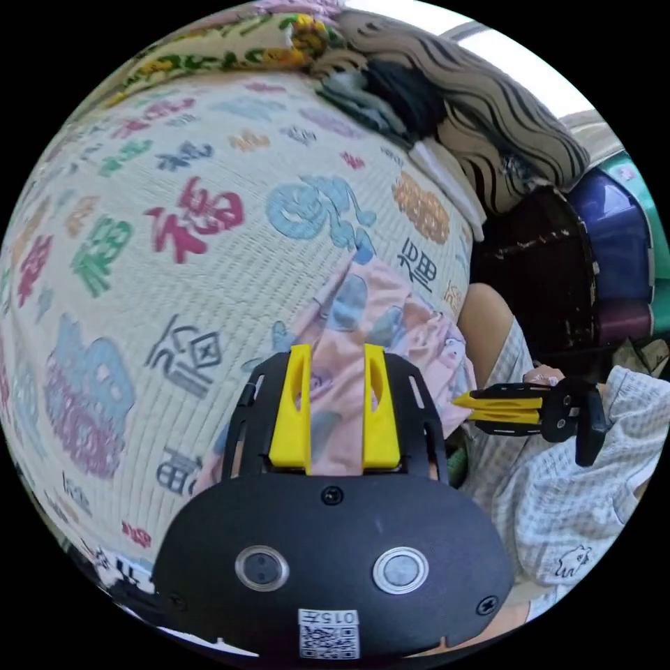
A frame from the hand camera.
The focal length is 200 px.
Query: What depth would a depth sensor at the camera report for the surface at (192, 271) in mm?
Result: 154 millimeters.
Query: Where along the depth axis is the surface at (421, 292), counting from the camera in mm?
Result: 281 millimeters.
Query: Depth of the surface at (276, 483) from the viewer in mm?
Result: 48 millimeters.
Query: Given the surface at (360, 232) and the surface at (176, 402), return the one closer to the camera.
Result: The surface at (176, 402).
